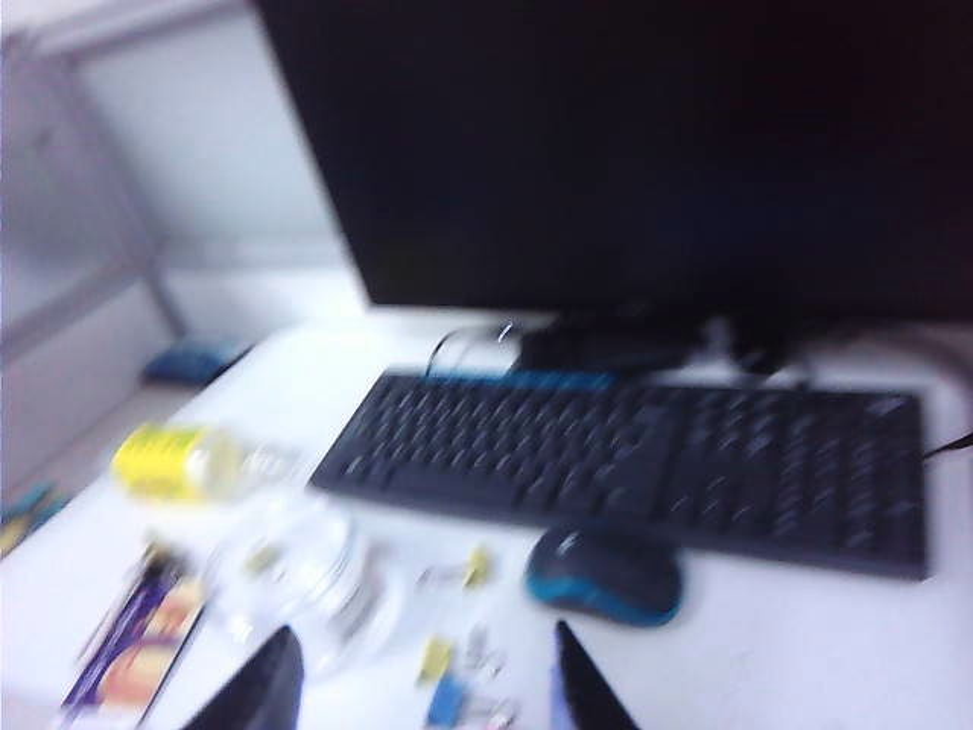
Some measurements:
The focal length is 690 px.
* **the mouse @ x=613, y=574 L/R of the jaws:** right
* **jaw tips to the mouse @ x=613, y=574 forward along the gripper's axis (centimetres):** 21.8
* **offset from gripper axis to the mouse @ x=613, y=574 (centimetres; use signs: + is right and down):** 7.3, 23.3
